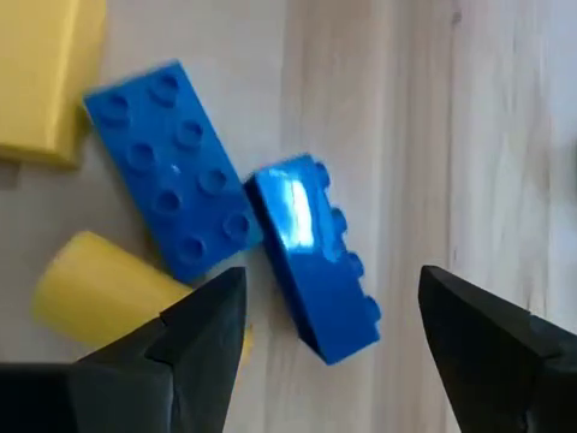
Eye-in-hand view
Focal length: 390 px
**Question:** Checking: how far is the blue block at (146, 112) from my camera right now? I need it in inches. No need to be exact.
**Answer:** 5 inches.

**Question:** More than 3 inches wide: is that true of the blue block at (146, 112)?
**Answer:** No.

